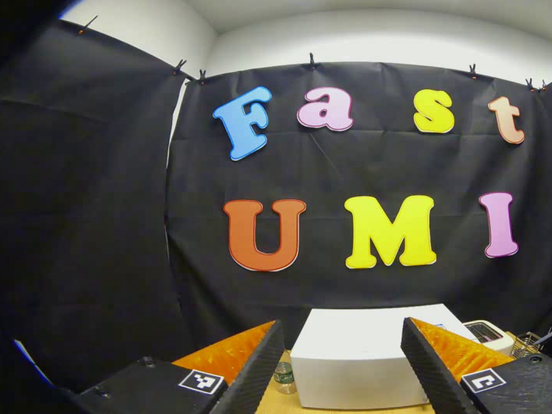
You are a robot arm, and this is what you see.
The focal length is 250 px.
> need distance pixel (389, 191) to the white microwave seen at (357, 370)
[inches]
~26.4in
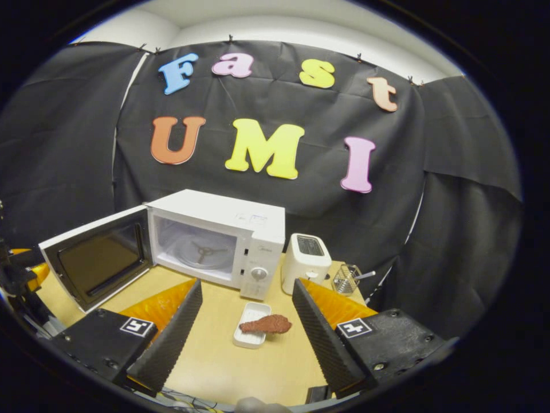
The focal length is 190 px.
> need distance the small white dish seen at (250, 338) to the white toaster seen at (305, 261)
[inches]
~11.0in
